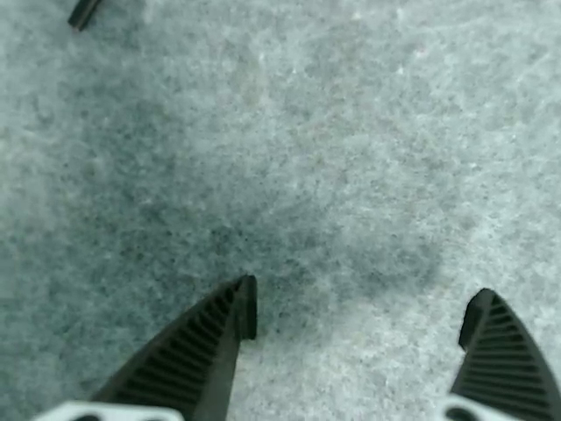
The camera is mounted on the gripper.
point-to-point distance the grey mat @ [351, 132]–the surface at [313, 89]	2 cm
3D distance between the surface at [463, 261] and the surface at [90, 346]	12 cm
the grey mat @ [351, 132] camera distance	14 cm
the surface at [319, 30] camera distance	14 cm
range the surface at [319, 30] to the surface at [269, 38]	2 cm
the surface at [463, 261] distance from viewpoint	14 cm
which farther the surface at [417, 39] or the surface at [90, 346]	the surface at [417, 39]
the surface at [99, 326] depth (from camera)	12 cm
